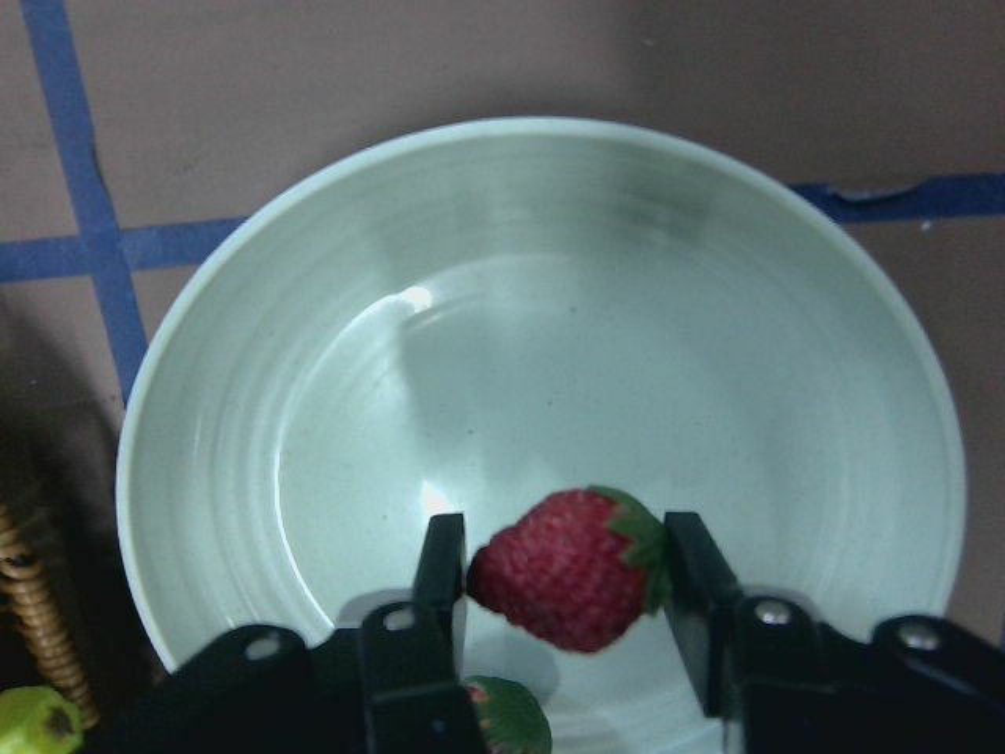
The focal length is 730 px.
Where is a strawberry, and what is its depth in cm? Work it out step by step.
Pixel: (577, 569)
Opposite edges: (509, 621), (652, 516)
Apparent size = √((652 − 509)² + (621 − 516)²) = 177 px
Physical size ≈ 3.4 cm
Depth = focal length × physical size ÷ apparent size = 730 × 3.4 ÷ 177 = 14.0 cm
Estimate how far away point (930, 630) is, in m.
0.10
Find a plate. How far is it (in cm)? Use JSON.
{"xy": [490, 314], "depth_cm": 17.4}
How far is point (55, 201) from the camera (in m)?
0.17
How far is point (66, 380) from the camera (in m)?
0.19
